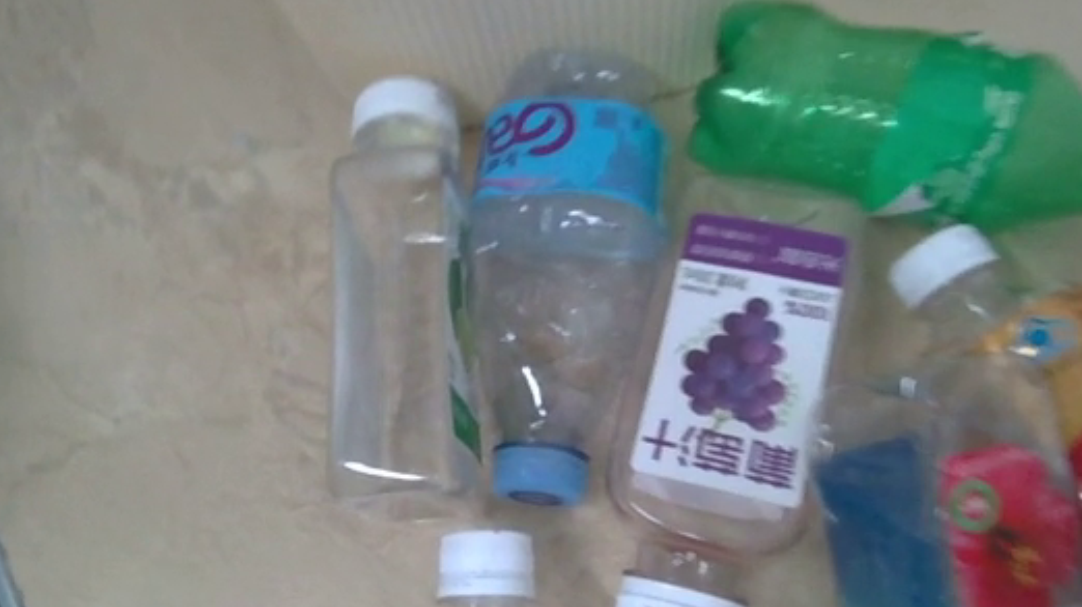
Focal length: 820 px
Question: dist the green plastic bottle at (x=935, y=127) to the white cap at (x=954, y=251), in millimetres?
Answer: roughly 41 mm

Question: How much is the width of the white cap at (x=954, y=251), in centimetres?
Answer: roughly 1.6 cm

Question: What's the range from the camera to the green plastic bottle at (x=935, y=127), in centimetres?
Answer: roughly 26.1 cm

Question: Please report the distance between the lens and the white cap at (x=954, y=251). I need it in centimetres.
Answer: roughly 26.0 cm

